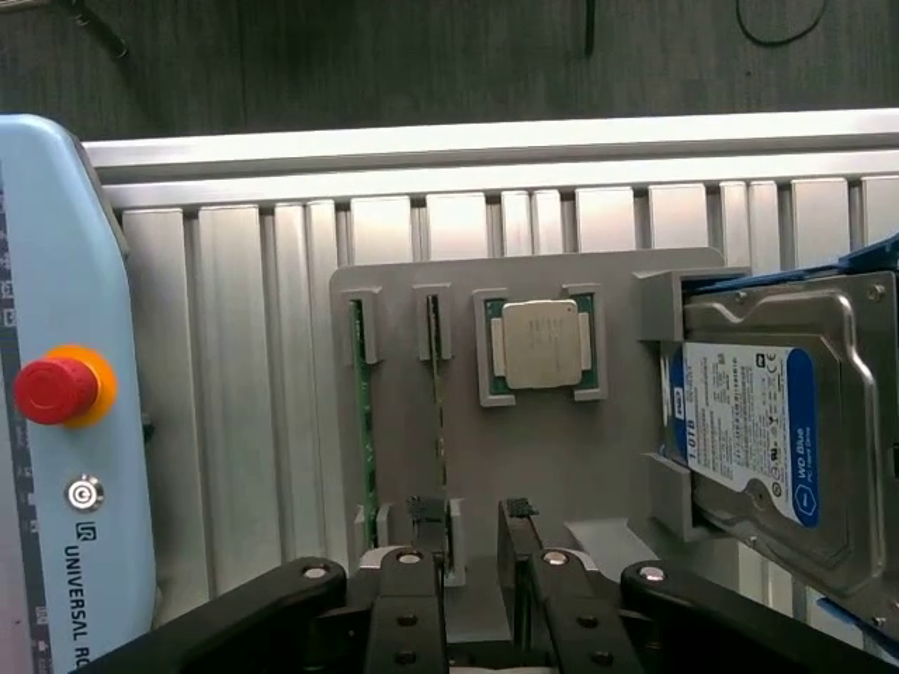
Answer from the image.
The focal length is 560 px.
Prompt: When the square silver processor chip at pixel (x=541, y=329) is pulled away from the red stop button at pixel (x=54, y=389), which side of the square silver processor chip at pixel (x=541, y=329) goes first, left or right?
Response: right

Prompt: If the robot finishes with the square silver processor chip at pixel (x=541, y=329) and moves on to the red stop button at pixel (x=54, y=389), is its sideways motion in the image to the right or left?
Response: left

